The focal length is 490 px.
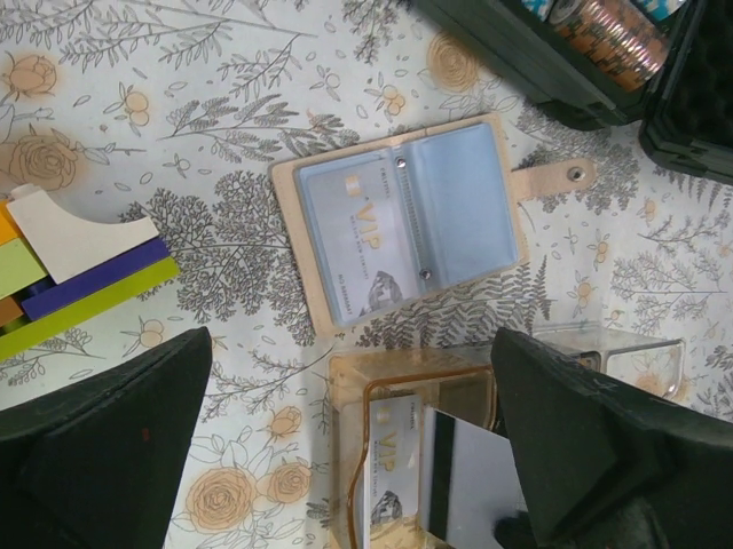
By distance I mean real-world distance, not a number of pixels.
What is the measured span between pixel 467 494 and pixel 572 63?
0.814ft

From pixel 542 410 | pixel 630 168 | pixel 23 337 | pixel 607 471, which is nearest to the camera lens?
pixel 607 471

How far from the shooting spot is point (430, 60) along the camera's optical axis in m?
0.307

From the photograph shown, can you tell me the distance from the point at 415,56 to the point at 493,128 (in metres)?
0.068

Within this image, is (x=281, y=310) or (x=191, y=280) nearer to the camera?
(x=191, y=280)

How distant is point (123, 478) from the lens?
3.64 inches

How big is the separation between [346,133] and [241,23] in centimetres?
8.0

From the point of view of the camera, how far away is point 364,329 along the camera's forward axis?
30.9cm

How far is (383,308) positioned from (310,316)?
0.145 ft

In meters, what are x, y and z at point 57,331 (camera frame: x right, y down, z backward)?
(-0.136, 0.025, -0.214)

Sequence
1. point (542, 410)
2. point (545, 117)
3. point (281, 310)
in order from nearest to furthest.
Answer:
point (542, 410)
point (281, 310)
point (545, 117)

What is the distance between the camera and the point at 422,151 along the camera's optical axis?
302mm

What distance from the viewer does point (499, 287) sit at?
349mm

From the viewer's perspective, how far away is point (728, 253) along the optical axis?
45.3cm

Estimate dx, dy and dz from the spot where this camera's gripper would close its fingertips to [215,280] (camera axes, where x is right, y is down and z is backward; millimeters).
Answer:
(-79, -17, -119)

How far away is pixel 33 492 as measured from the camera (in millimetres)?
67

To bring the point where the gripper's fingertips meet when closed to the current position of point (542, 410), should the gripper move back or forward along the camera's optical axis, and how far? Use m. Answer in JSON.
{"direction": "back", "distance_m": 0.038}

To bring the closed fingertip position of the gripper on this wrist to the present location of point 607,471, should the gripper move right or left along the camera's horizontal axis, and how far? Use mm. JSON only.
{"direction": "right", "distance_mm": 44}

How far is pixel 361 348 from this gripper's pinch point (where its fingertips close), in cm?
16.2

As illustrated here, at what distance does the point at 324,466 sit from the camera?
309 millimetres

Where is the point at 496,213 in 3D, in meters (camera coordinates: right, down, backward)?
(0.085, -0.040, -0.325)

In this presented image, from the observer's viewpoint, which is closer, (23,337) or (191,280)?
(23,337)

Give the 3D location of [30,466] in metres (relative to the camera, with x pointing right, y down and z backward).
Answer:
(-0.046, 0.026, -0.066)

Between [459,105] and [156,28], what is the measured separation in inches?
7.18

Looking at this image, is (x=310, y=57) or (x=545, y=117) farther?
(x=545, y=117)

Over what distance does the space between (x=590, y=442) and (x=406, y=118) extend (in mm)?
252

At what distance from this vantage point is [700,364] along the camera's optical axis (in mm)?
454
